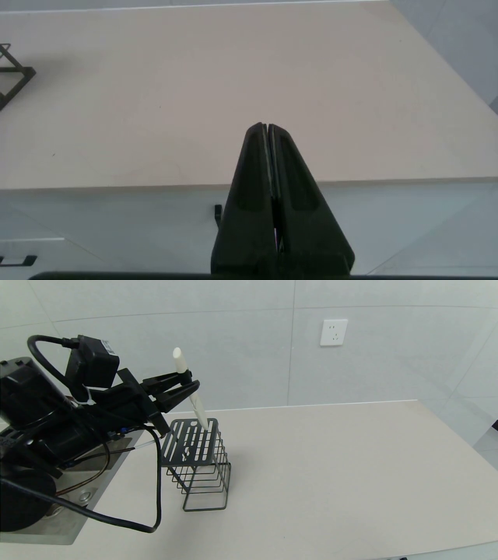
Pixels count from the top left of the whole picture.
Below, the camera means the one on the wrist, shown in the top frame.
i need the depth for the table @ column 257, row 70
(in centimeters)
52.1
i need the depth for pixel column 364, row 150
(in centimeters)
38.5
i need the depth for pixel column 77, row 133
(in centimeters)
42.3
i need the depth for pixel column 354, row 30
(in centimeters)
61.0
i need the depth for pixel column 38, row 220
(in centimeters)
45.6
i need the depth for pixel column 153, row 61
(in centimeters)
55.0
